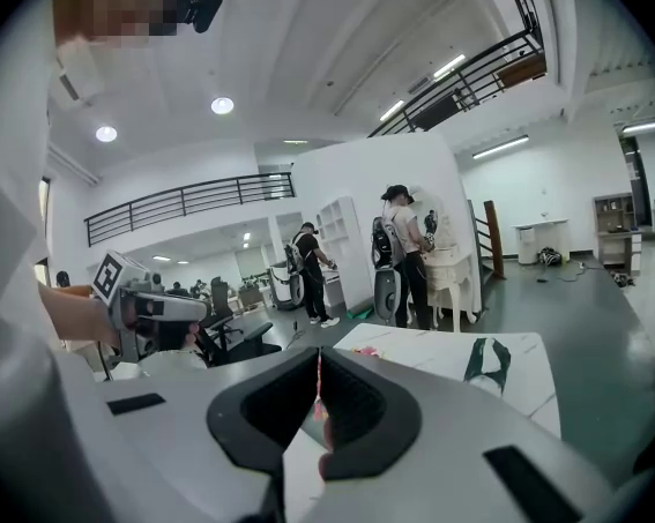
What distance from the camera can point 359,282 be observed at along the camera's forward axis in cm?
285.2

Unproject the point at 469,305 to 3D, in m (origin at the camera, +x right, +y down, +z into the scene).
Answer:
(1.519, 0.466, 1.543)

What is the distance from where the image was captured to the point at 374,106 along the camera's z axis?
5399 mm

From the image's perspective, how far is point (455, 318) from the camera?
1.391m

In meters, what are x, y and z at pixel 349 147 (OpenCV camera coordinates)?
(0.369, -1.896, 2.588)

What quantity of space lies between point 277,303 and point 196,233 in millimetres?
2698

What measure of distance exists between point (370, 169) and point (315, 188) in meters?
1.701

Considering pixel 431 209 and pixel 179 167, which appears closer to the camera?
pixel 431 209

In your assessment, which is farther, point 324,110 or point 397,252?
point 324,110

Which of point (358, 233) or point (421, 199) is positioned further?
point (358, 233)

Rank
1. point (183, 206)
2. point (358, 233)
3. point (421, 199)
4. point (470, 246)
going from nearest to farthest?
1. point (470, 246)
2. point (421, 199)
3. point (358, 233)
4. point (183, 206)

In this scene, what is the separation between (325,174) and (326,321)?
281.4 centimetres

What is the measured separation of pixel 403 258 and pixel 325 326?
5.355 feet

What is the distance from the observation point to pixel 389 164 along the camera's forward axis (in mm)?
2075

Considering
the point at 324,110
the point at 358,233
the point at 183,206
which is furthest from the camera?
the point at 324,110

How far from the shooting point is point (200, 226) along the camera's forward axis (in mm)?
3688

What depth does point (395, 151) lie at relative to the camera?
6.376ft

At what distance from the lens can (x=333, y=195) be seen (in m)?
3.305

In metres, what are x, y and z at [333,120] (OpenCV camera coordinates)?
(0.242, -5.426, 5.660)

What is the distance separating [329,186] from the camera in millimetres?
3312

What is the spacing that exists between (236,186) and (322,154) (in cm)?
257.2

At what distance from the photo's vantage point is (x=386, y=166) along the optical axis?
6.994 ft

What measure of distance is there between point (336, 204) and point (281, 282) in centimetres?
198.1
